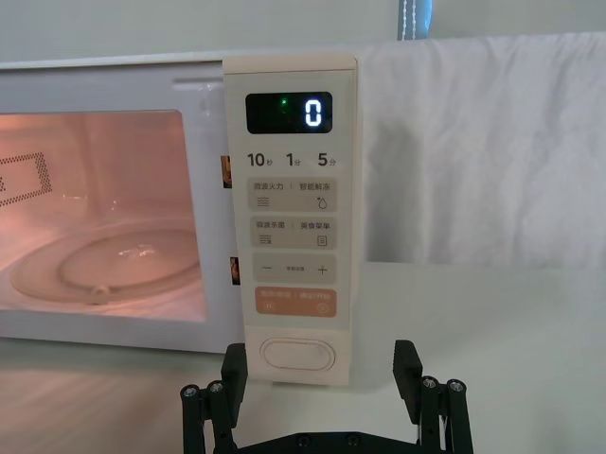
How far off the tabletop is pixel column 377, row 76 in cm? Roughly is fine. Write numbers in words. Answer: Twenty-five centimetres.
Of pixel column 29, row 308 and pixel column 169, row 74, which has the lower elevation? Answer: Pixel column 29, row 308.
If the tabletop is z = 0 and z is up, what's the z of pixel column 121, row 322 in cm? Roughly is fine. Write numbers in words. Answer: Four centimetres.
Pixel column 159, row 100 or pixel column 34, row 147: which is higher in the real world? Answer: Pixel column 159, row 100.
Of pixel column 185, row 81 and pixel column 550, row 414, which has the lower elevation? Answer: Pixel column 550, row 414.
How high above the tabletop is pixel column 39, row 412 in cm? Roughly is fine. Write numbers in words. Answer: Zero centimetres.
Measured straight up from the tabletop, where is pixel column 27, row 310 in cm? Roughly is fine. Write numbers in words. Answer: Five centimetres.
